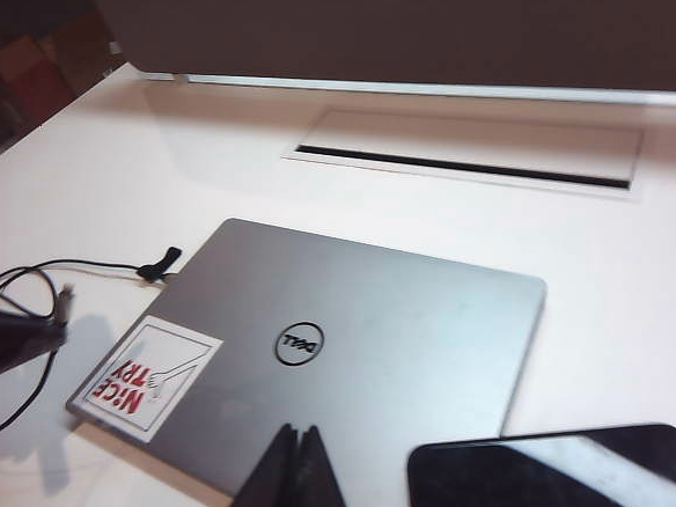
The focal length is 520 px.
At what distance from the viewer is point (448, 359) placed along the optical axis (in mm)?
370

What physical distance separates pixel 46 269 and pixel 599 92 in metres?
0.642

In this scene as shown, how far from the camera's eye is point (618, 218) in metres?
0.447

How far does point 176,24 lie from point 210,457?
63.8 cm

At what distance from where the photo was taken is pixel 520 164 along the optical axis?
0.528m

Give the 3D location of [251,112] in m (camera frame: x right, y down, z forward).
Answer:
(-0.122, -0.200, 0.749)

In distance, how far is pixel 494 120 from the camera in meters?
0.592

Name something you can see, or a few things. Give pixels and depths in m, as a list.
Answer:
- phone [566,477]: 0.304 m

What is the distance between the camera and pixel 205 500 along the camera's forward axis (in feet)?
1.195

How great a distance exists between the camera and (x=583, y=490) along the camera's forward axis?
29.8 centimetres

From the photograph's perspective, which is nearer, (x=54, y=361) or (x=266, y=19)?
(x=54, y=361)

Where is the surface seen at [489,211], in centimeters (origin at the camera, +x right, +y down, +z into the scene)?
(14.3, -4.0, 49.3)

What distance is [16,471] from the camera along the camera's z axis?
41.7cm

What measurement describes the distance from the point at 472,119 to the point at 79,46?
8.756 ft

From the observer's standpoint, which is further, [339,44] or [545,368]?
[339,44]

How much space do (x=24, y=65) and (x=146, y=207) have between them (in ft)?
7.786

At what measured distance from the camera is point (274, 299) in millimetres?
452

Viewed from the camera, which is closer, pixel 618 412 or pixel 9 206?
pixel 618 412
